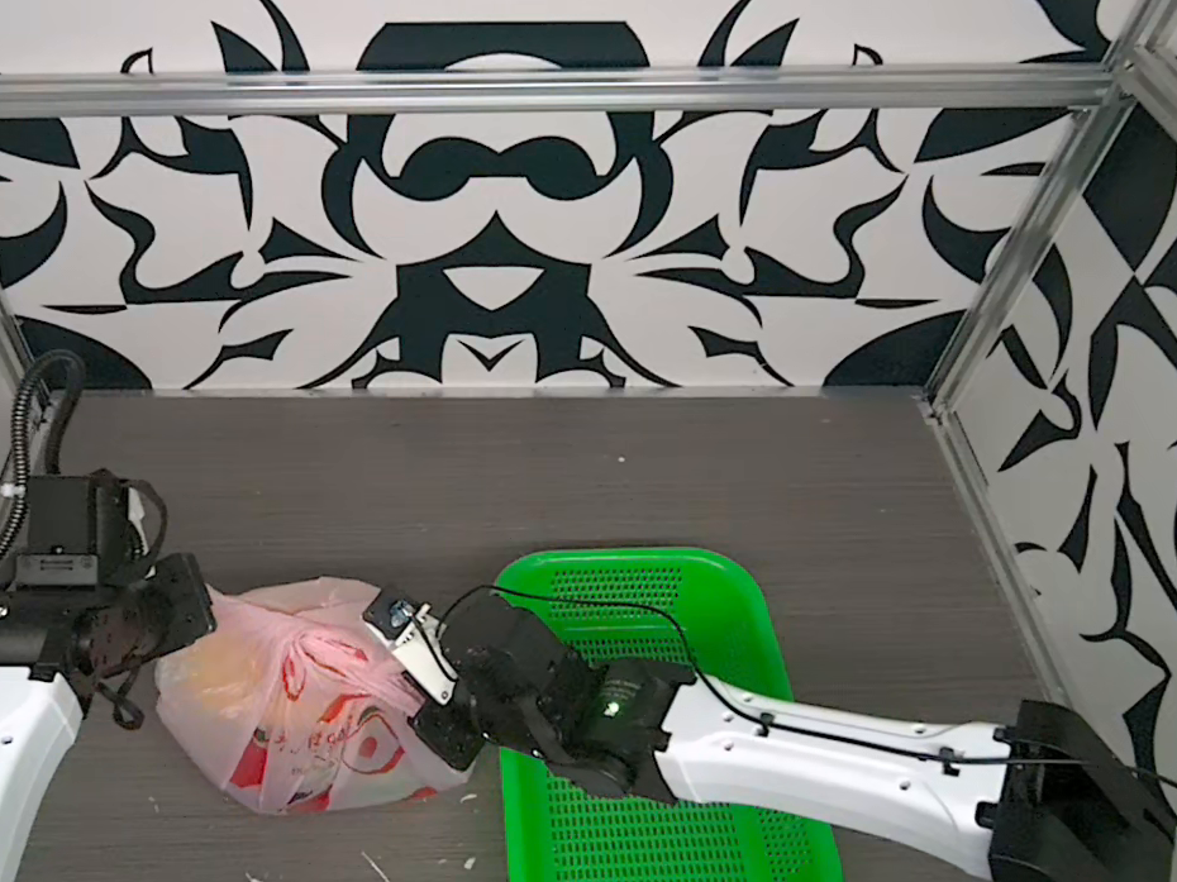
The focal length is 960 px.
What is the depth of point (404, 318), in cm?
118.7
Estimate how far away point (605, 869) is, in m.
0.86
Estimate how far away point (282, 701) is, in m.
0.80
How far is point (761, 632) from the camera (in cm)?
91.3
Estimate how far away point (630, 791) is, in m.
0.59
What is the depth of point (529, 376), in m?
1.28
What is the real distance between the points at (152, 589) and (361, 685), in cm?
20.0
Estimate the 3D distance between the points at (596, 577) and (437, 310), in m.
0.41
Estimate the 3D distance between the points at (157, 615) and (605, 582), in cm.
47.2
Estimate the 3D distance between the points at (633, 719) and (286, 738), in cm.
33.9
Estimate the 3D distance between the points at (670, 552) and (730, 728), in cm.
44.7
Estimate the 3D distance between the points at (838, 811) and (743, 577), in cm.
44.9
